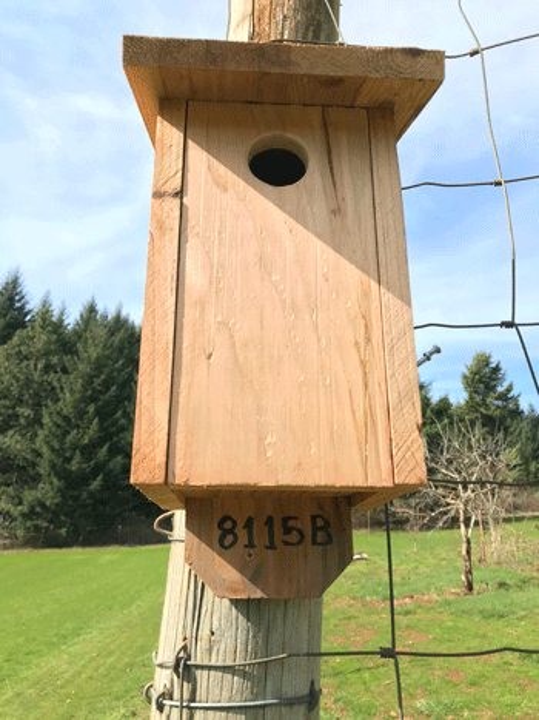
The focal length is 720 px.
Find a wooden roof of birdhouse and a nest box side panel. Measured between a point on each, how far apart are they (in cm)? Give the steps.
Wooden roof of birdhouse: at (281, 76), depth ≈ 46.4 cm
Nest box side panel: at (159, 312), depth ≈ 42.3 cm
Offset across the image ≈ 17.1 cm
Depth offset = 46.4 - 42.3 = 4.1 cm
Distance = √(offset across the image² + depth offset²) = √(17.1² + 4.1²) = 17.6 cm
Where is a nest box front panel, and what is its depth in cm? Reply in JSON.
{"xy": [279, 306], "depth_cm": 43.0}
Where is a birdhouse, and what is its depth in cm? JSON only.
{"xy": [276, 296], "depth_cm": 43.2}
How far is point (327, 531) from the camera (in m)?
0.445
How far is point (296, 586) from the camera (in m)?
0.438
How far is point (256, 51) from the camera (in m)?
0.460
